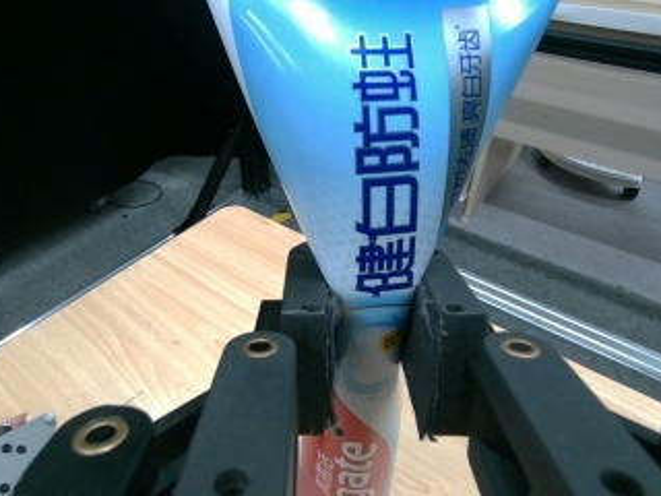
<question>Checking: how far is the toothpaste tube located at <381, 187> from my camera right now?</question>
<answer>0.072 m</answer>
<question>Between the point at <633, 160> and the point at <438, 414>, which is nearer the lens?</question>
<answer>the point at <438, 414></answer>
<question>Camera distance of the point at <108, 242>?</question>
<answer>1.495 m</answer>
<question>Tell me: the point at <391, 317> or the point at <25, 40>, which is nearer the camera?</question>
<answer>the point at <391, 317></answer>
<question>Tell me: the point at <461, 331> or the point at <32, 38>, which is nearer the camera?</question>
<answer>the point at <461, 331></answer>
